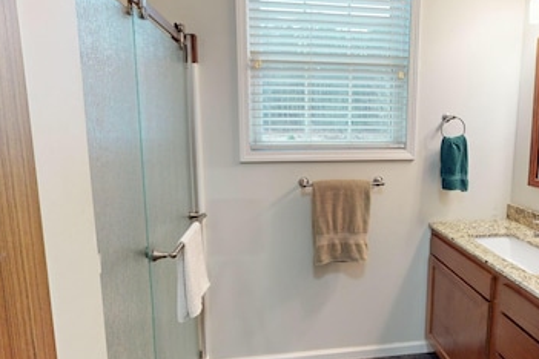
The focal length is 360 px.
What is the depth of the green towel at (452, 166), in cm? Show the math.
Endpoints: (454, 135), (453, 191)
True size ≈ 31.2 cm
Apparent size = √((454 − 453)² + (191 − 135)²) = 56 px
Distance from the camera = focal length × true size ÷ apparent size = 360 × 31.2 ÷ 56 = 200.6 cm
